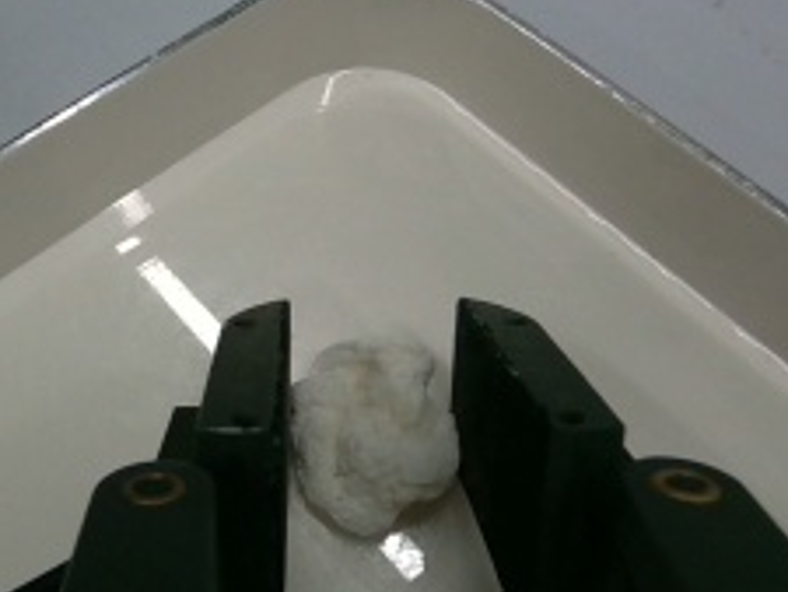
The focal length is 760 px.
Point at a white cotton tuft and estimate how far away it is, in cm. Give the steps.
Pixel: (369, 429)
Opposite edges: (341, 343), (397, 513)
Size in the image = sqrt((397 - 341)^2 + (513 - 343)^2) = 179 px
Physical size ≈ 2.1 cm
Depth = focal length * physical size / size in the image = 760 * 2.1 / 179 = 8.9 cm
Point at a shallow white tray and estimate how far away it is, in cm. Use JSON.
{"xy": [365, 159], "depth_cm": 13.7}
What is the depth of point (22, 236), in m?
0.126
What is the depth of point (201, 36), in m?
0.129
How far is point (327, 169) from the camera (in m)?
0.136
